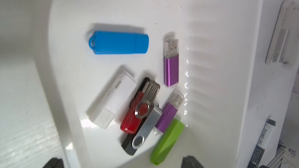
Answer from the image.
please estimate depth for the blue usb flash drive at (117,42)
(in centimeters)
Approx. 14.7cm
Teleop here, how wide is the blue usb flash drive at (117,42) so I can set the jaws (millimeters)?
Approx. 17mm
